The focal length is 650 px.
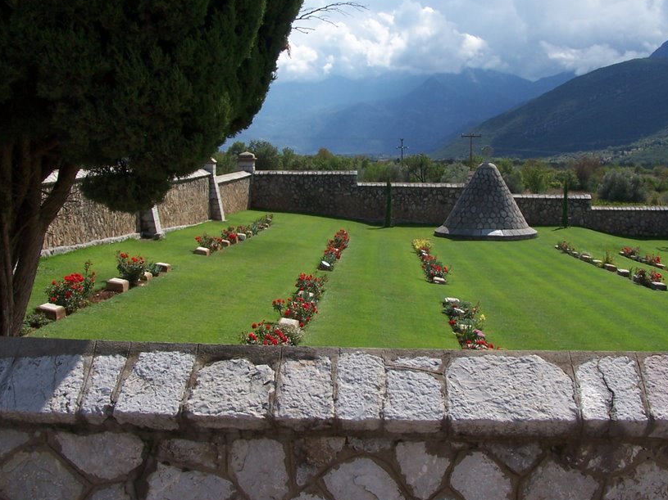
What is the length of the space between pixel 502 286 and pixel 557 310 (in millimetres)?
2768

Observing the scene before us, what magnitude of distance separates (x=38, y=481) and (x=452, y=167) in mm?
48850

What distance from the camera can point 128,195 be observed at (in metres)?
4.15

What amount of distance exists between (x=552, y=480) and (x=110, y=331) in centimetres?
612

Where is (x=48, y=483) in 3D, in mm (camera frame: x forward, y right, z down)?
(2765, -1169, 958)

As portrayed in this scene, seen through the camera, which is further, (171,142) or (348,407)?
(171,142)

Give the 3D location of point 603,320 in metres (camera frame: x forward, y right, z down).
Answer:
(10.78, 4.51, 1.18)

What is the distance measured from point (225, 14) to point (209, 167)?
62.3 ft

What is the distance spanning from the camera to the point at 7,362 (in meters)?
2.89

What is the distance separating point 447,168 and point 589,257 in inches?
1248

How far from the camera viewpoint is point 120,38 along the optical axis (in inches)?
138

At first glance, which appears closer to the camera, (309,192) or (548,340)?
(548,340)

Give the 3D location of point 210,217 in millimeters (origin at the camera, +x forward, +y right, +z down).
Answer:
(22527, -4211, -1123)

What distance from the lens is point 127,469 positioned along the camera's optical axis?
2719 millimetres

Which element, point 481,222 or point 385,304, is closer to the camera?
point 385,304

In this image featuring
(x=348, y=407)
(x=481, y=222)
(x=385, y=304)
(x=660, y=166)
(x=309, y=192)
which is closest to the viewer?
(x=348, y=407)

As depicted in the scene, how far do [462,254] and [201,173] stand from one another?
29.0 feet

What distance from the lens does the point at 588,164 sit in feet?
186

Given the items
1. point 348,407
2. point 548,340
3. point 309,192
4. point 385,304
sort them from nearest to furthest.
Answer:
point 348,407
point 548,340
point 385,304
point 309,192

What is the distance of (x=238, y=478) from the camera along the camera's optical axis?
2655 millimetres

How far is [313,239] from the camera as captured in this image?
20.5m

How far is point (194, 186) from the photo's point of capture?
67.7ft

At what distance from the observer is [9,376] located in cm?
283
